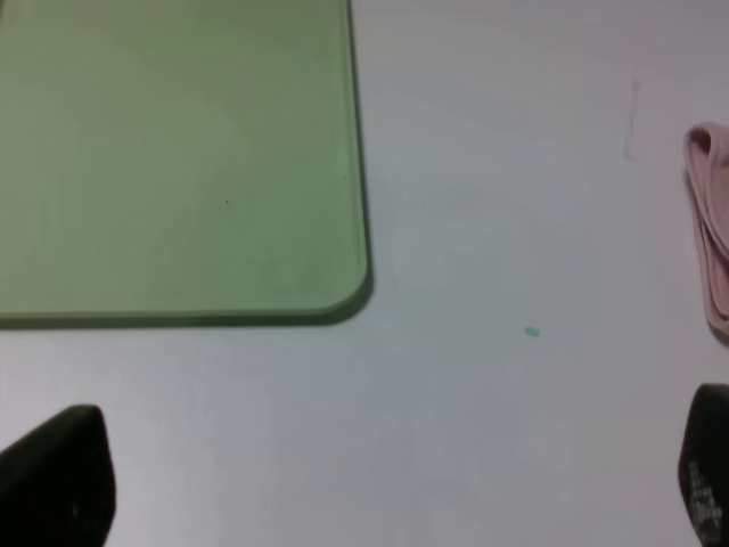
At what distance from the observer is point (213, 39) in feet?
1.742

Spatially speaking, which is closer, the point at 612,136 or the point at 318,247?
the point at 318,247

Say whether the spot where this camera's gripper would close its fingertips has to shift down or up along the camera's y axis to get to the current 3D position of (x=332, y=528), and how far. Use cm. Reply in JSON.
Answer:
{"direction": "down", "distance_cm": 9.5}

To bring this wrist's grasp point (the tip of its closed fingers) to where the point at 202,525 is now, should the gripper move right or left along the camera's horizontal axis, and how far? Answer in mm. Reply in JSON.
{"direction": "left", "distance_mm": 87}

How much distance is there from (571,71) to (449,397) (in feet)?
0.985

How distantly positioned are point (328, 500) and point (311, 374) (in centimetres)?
7.1

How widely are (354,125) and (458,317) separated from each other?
165 mm

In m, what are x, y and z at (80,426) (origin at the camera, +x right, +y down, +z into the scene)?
(-0.047, 0.024, 0.114)

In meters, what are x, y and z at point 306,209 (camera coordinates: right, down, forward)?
(-0.042, -0.045, 0.451)

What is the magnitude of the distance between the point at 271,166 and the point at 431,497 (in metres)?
0.239

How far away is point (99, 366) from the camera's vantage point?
386mm

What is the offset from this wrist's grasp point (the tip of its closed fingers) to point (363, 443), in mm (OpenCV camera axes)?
(-7, 59, 250)

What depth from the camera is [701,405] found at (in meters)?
0.115

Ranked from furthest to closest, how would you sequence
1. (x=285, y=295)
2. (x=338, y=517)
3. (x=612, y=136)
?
(x=612, y=136) > (x=285, y=295) > (x=338, y=517)

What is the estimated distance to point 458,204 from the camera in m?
0.467

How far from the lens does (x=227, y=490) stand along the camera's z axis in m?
0.355

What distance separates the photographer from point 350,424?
1.243 ft

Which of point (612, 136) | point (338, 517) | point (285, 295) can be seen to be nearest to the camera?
point (338, 517)

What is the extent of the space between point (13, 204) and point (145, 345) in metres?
0.135

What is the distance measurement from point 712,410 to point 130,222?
389 mm

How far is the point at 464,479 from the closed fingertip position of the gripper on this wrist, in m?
0.259

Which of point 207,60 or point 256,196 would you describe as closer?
point 256,196

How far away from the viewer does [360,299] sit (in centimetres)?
42.2

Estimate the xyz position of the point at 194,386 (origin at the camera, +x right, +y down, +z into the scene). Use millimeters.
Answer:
(-98, 60, 384)

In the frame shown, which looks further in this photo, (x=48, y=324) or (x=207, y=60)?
(x=207, y=60)

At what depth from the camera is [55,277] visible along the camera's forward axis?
411mm

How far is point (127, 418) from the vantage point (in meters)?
0.371
